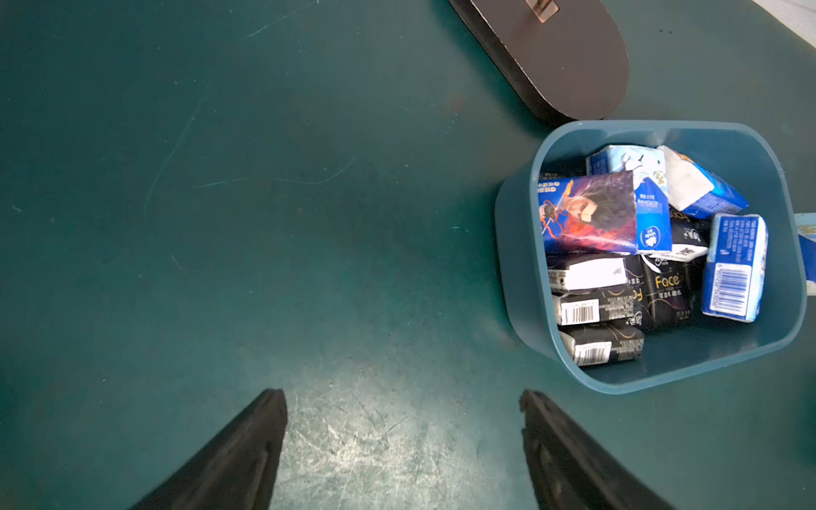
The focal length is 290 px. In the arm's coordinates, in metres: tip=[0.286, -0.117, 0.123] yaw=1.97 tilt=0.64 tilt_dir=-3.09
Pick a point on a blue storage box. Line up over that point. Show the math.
Blue storage box: at (698, 347)
Where the gripper would land: (367, 345)
Gap right in the picture ≈ 0.237 m
Gap up in the picture ≈ -0.006 m
Picture right, in the arm's axes = (cos(yaw), sin(yaw)) = (cos(1.97), sin(1.97)) = (-0.389, 0.921)
Picture up, in the arm's axes = (-sin(yaw), cos(yaw)) = (-0.921, -0.389)
Move = gap right · picture right + gap up · picture up = 0.237 · (-0.389, 0.921) + (-0.006) · (-0.921, -0.389) = (-0.087, 0.221) m
Target = tip + move = (0.286, -0.117) + (-0.087, 0.221) = (0.199, 0.104) m
Distance to move = √((-0.087)² + 0.221²) = 0.238 m
Lined up before moving (within 0.02 m)? 0.238 ≥ 0.02, so no
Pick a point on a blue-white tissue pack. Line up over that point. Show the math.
Blue-white tissue pack: at (738, 248)
Where the gripper would land: (367, 345)
Gap right in the picture ≈ 0.273 m
Gap up in the picture ≈ 0.062 m
Picture right, in the arm's axes = (cos(yaw), sin(yaw)) = (cos(1.97), sin(1.97)) = (-0.389, 0.921)
Picture up, in the arm's axes = (-sin(yaw), cos(yaw)) = (-0.921, -0.389)
Move = gap right · picture right + gap up · picture up = 0.273 · (-0.389, 0.921) + 0.062 · (-0.921, -0.389) = (-0.163, 0.227) m
Target = tip + move = (0.286, -0.117) + (-0.163, 0.227) = (0.123, 0.110) m
Distance to move = √((-0.163)² + 0.227²) = 0.279 m
Lined up before moving (within 0.02 m)? 0.279 ≥ 0.02, so no
